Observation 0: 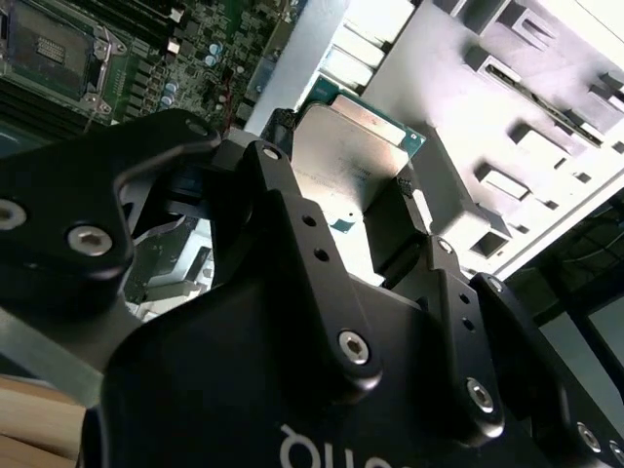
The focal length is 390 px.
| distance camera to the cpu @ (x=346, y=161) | 14.8 cm |
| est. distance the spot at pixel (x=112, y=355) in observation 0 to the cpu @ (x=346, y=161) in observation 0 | 10.9 cm |
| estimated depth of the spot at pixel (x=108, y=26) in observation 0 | 28.8 cm |
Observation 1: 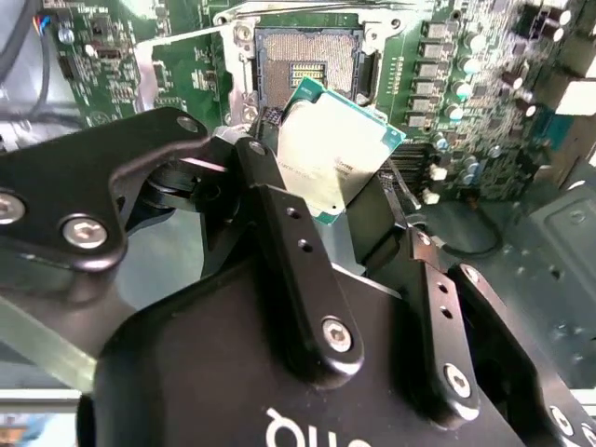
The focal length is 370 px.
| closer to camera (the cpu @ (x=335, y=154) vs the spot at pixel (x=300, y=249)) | The spot at pixel (x=300, y=249) |
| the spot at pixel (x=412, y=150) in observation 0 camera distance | 14.7 cm |
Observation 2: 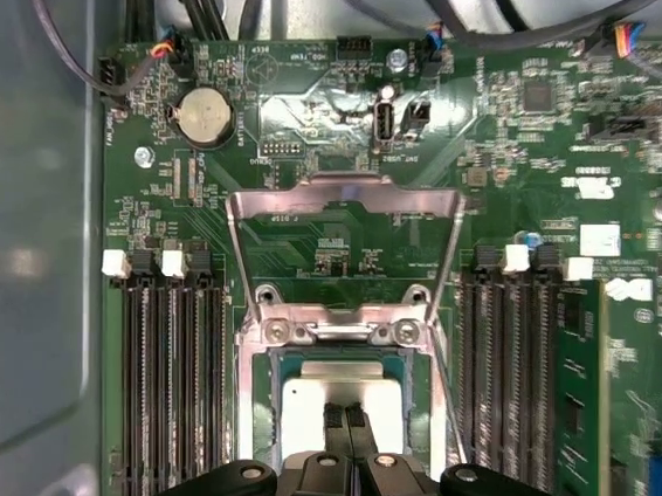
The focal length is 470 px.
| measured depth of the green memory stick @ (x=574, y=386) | 15.4 cm |
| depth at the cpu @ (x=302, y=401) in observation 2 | 16.3 cm |
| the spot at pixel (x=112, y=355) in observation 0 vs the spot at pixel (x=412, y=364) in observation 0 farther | The spot at pixel (x=412, y=364) in observation 0 |
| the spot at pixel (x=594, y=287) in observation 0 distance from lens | 162.7 cm |
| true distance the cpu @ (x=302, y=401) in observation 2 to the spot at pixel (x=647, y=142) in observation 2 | 15.9 cm |
